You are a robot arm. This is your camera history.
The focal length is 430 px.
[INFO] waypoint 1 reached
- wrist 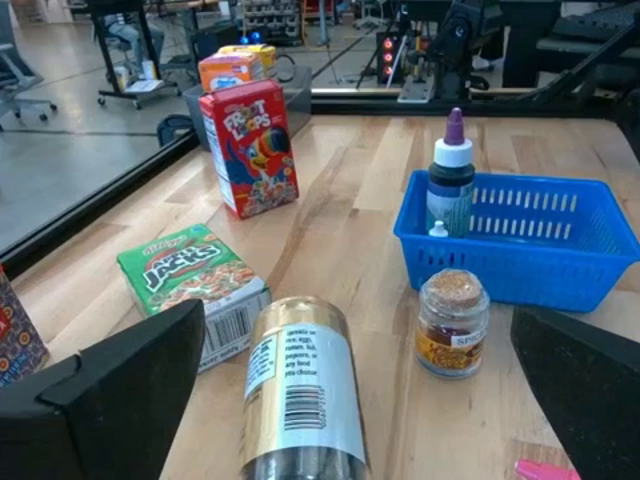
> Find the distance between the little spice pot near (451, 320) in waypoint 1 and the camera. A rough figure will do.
0.28 metres.
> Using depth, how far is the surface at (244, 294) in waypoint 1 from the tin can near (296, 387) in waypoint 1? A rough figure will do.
0.12 metres.
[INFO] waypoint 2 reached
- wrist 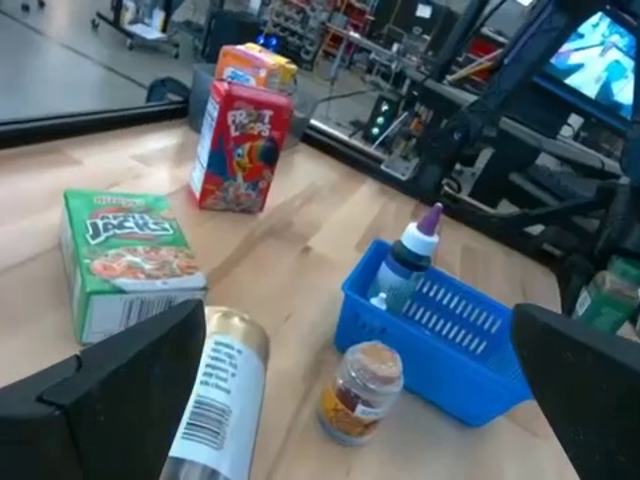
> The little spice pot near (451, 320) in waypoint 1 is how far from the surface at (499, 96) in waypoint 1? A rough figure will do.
0.66 metres.
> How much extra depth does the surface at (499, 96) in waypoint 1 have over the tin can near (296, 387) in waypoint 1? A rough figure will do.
0.58 metres.
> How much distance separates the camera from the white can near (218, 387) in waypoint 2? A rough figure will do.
0.22 metres.
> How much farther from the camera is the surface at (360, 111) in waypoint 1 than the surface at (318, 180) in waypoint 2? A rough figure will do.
0.11 metres.
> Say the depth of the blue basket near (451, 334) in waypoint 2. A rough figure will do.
0.45 metres.
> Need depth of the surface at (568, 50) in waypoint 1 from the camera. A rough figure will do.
0.89 metres.
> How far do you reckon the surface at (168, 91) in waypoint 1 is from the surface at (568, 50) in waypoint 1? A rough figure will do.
3.73 metres.
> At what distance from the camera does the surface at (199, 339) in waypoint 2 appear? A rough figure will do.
0.10 metres.
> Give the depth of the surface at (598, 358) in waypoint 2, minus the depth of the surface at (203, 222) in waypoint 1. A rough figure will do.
-0.44 metres.
